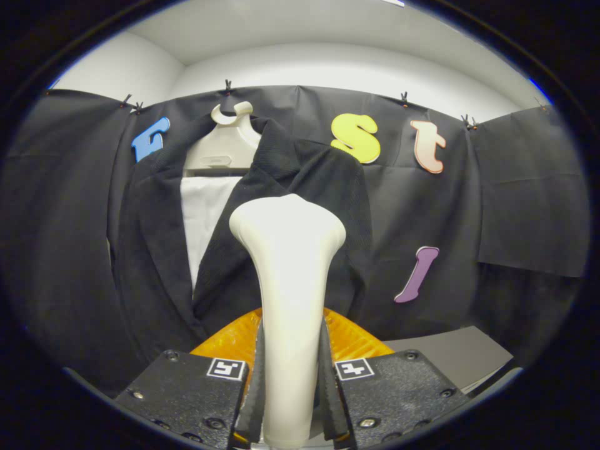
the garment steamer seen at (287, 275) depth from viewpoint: 11.8 centimeters.
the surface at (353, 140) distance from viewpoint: 68.8 centimeters.
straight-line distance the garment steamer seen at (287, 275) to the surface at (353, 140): 73.2 centimeters.
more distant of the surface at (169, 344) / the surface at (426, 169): The surface at (426, 169).
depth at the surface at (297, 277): 11.8 centimeters.
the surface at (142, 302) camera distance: 21.2 centimeters.
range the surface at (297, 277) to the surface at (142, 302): 27.5 centimeters.
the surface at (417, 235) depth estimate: 69.4 centimeters.
